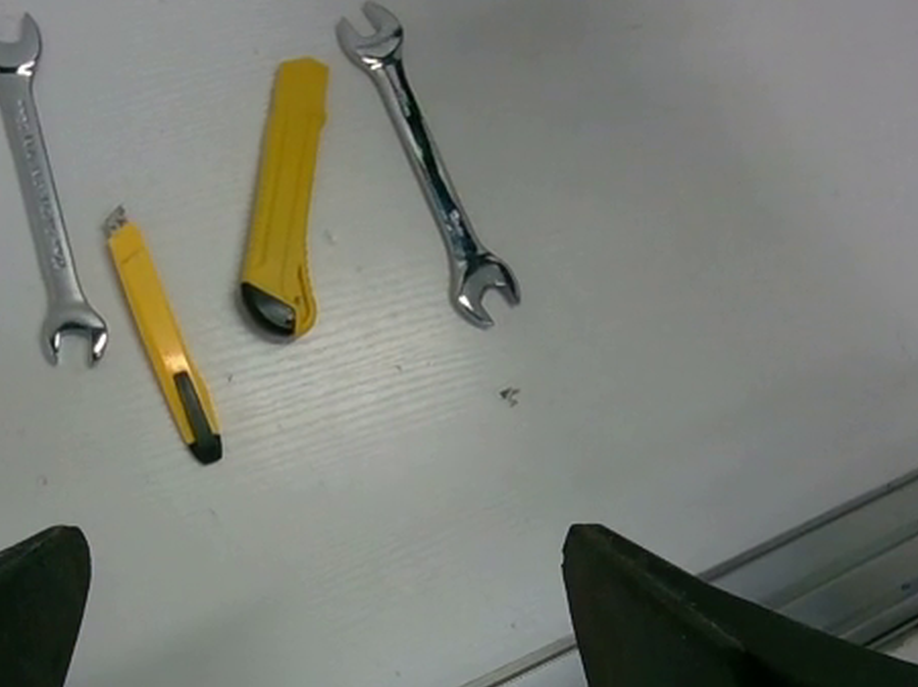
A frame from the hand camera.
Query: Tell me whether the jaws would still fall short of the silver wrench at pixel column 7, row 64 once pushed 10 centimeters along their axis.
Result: Yes.
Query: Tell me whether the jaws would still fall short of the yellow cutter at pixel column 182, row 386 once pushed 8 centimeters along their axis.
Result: Yes.
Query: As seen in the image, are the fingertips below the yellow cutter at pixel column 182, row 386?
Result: Yes.
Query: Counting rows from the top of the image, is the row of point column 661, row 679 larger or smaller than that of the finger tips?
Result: The row number is larger for point column 661, row 679.
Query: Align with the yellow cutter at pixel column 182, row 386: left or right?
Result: Pretty sure it's left.
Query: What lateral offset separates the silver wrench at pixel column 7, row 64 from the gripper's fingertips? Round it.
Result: For the silver wrench at pixel column 7, row 64: 13 centimeters left.
